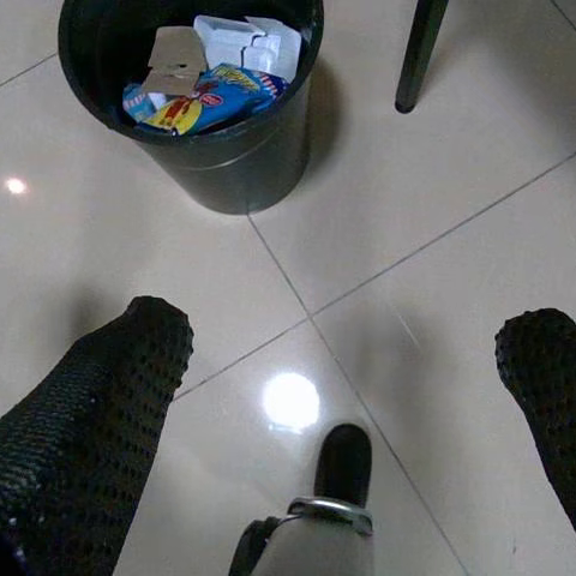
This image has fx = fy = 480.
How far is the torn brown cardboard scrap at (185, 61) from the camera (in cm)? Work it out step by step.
Actual span: about 6.2 cm
Opposite edges: (151, 58), (206, 64)
Apparent span = sqrt((206 - 151)^2 + (64 - 58)^2) = 55 px
Distance from the camera = focal length * actual span / apparent span = 480 * 6.2 / 55 = 54.1 cm
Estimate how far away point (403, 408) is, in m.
0.640
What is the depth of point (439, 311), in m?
0.658
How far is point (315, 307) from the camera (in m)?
0.669
